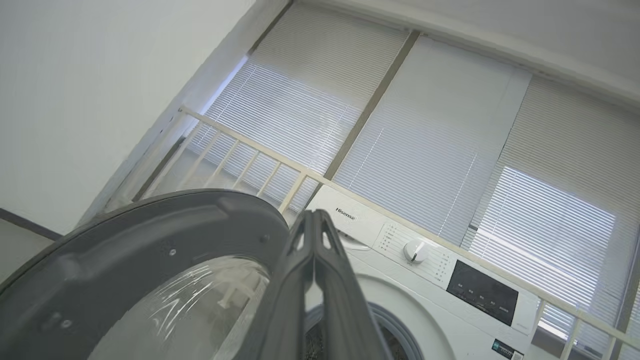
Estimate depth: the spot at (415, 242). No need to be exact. 54 cm.
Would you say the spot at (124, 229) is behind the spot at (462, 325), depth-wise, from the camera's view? No.
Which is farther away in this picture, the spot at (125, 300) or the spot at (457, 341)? The spot at (457, 341).
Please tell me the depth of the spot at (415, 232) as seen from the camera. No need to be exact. 56 cm.
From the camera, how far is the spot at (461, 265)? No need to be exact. 52 cm.
